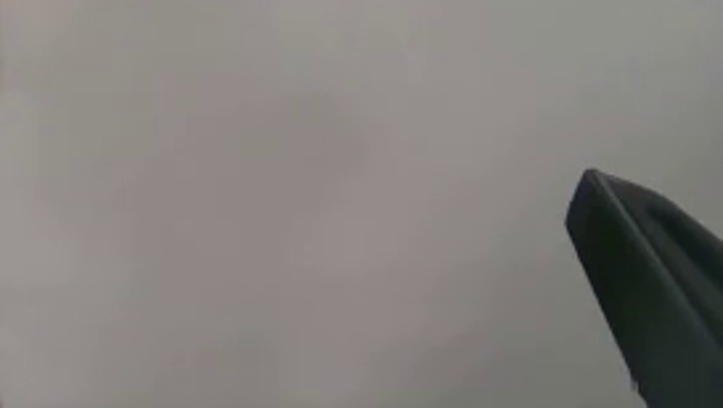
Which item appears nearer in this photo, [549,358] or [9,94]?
[9,94]

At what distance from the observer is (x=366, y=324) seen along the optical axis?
40.2 cm

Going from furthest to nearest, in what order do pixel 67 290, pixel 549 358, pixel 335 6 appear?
pixel 549 358, pixel 67 290, pixel 335 6

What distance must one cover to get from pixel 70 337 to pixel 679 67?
271mm

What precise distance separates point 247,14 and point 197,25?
0.017 m

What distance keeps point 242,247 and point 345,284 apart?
52mm

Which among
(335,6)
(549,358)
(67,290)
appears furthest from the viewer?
(549,358)

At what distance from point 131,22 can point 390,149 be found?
108 mm

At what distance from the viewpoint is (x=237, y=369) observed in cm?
41.5

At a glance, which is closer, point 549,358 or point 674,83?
point 674,83

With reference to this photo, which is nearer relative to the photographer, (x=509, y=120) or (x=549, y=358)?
(x=509, y=120)

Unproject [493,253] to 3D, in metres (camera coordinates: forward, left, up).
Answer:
(0.379, -0.053, -0.021)

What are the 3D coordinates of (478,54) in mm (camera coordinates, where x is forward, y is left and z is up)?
(306, -37, 50)

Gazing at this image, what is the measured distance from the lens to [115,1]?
26.7cm

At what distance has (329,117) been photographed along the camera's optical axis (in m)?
0.314

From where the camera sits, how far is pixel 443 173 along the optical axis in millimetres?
342

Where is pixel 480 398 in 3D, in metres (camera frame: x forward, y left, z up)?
(0.459, -0.058, -0.101)

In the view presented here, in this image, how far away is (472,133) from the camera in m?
0.330

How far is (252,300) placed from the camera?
379mm

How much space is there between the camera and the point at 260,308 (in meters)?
0.385

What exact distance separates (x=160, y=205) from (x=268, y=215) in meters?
0.044

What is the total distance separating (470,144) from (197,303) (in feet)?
0.447

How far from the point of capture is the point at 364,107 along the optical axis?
31.3cm
